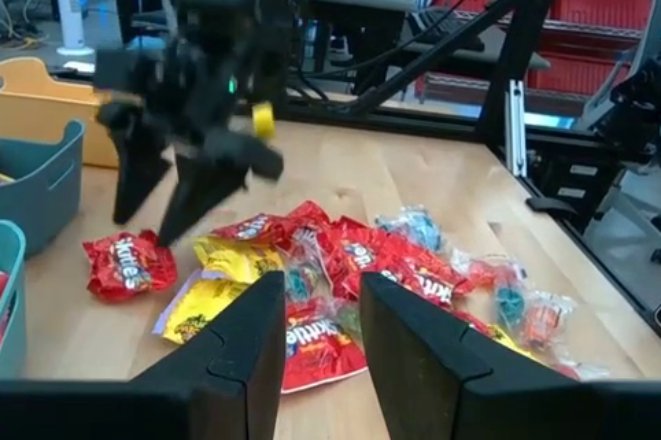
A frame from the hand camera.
Find the distance between the yellow bin and the camera. Roughly is fine. Answer: 46 cm
What's the distance to the yellow packet at 239,261 from the camera position? Roughly is fine. Answer: 36 cm
Longest side of the yellow packet at 239,261 — how long? Roughly is fine. Answer: 7 cm
